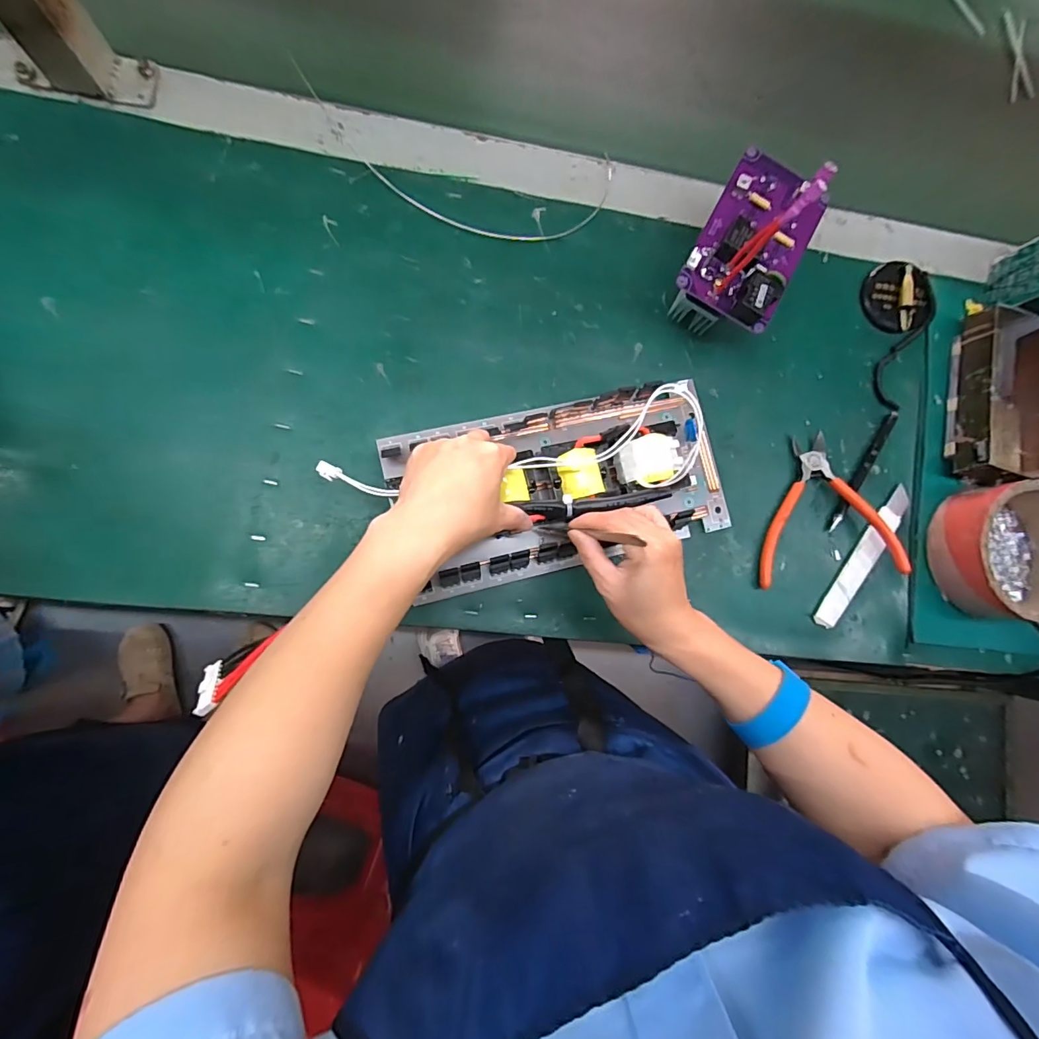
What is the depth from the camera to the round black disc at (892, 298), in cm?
47.7
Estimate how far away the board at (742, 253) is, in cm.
42.3
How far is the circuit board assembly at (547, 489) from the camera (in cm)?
39.7
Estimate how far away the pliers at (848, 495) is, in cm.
44.3
